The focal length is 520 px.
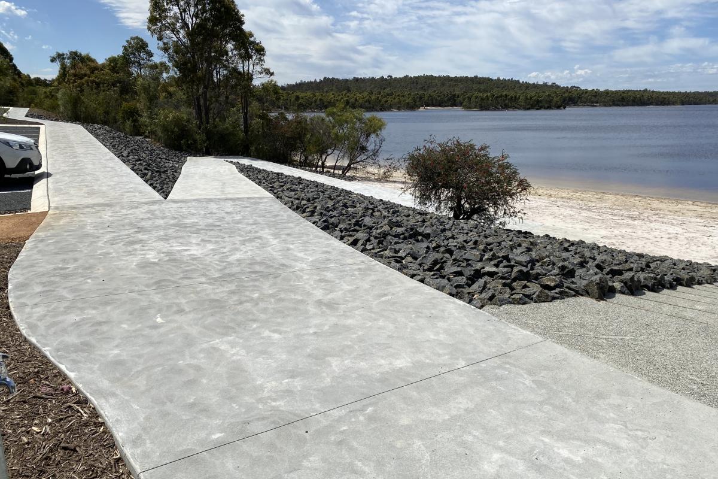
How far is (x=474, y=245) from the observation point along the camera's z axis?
753cm

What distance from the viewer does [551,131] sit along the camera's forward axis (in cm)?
7381

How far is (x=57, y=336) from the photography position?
412 centimetres

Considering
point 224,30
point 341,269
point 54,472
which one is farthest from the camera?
point 224,30

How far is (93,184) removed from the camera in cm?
1160

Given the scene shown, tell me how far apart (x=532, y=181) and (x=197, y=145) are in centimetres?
1861

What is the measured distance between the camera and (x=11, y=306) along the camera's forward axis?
15.4ft

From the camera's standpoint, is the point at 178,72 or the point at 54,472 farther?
the point at 178,72

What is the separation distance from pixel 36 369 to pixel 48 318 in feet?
3.03

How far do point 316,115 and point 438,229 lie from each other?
2229cm

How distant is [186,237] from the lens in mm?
7348

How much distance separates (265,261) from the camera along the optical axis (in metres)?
6.30

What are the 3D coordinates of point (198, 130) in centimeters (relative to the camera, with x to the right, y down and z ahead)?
(-753, -509, 2427)

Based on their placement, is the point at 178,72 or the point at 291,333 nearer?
the point at 291,333

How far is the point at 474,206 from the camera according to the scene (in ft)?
42.9

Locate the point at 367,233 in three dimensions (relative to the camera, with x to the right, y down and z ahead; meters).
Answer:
(0.14, -0.10, 8.05)

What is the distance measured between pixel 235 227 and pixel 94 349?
4.32 m

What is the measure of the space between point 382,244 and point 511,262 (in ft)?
6.03

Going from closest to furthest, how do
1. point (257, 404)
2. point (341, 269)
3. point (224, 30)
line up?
point (257, 404), point (341, 269), point (224, 30)

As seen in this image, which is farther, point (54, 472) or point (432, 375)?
point (432, 375)

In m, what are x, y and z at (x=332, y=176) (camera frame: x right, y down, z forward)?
(-1.22, -2.85, 23.62)

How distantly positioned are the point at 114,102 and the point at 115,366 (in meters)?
33.1

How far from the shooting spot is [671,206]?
21141 millimetres
